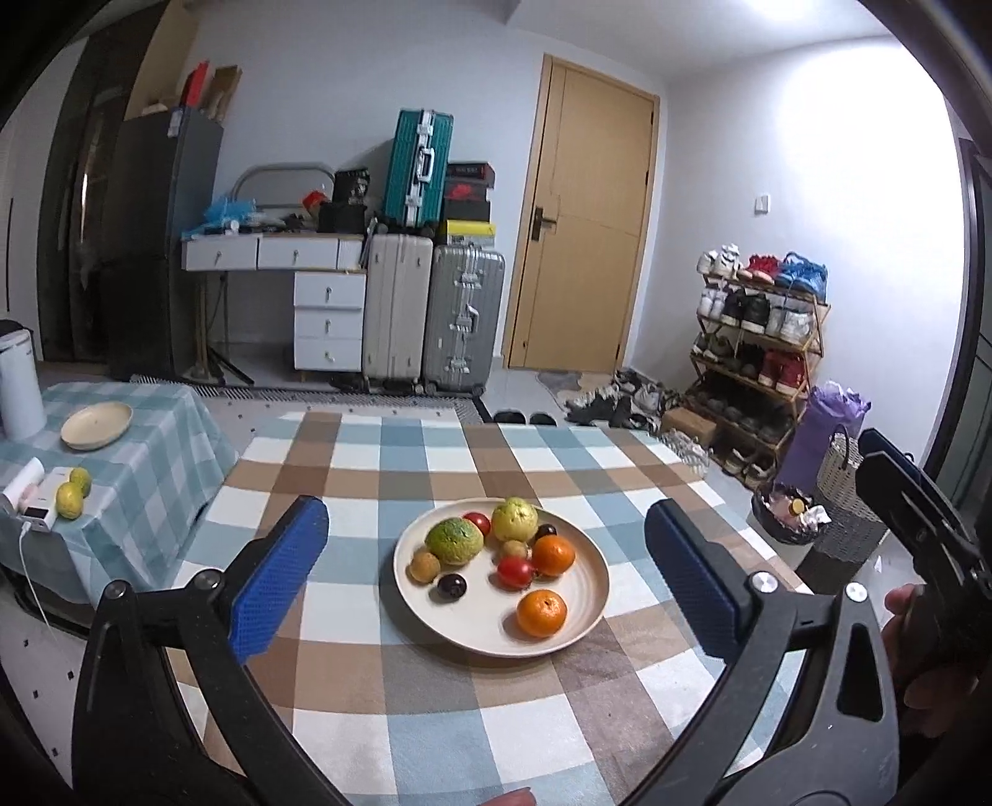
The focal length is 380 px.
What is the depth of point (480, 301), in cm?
181.6
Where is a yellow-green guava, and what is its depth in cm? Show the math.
Location: (515, 519)
Endpoints: (491, 520), (538, 520)
Apparent size = 538 − 491 = 47 px
True size ≈ 4.7 cm
Distance = focal length × true size ÷ apparent size = 380 × 4.7 ÷ 47 = 38.0 cm
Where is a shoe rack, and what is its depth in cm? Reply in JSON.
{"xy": [757, 348], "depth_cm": 146.9}
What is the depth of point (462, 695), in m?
0.210
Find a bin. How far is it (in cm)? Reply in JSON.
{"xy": [788, 509], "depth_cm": 67.6}
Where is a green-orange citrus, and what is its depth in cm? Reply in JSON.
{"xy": [454, 541], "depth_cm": 31.9}
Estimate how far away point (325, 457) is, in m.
0.479
